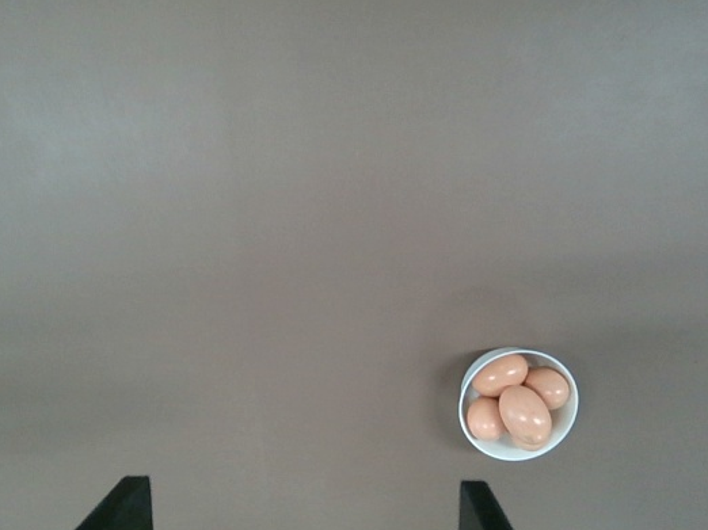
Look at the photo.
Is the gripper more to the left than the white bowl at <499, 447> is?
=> yep
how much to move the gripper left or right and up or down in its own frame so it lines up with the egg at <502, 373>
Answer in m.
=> right 0.168 m; down 0.052 m
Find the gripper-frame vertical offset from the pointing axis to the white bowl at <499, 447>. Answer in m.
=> down 0.132 m
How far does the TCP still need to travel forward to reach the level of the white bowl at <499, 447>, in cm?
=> 35.2 cm
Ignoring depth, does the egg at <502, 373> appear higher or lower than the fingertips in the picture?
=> higher
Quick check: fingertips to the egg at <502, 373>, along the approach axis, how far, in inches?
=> 13.5 in
